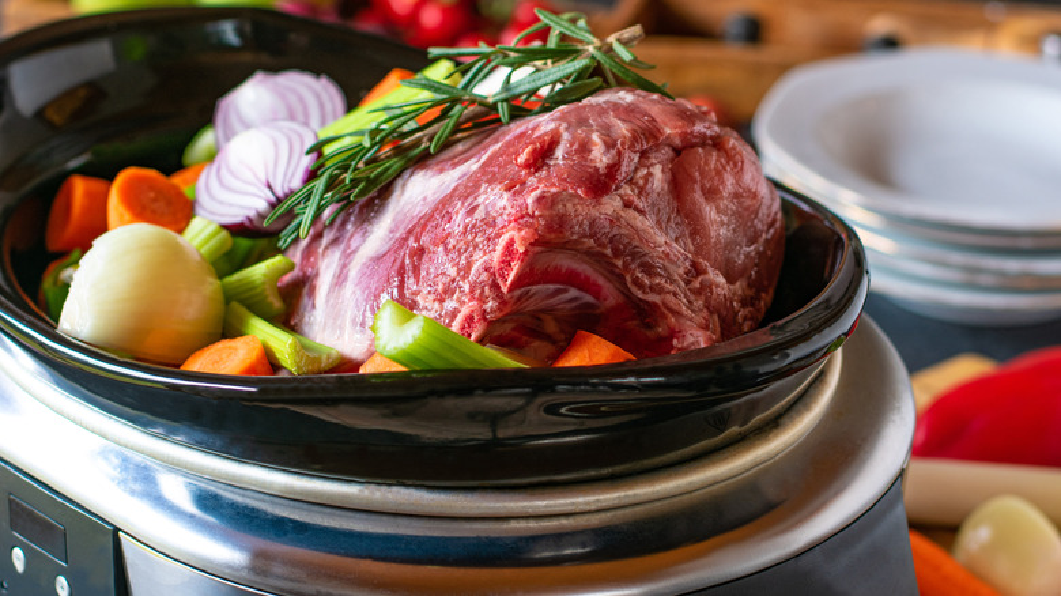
Operator: how long the chopped celery piece seen at (430,343) in real life
Robot: 2.3 inches.
Operator: Can you tell how far the white onion seen at (144,295) is from the camera?
Robot: 23.6 inches.
Operator: How wide should I open the fingers to get around the white onion seen at (144,295)?
Robot: 2.5 inches.
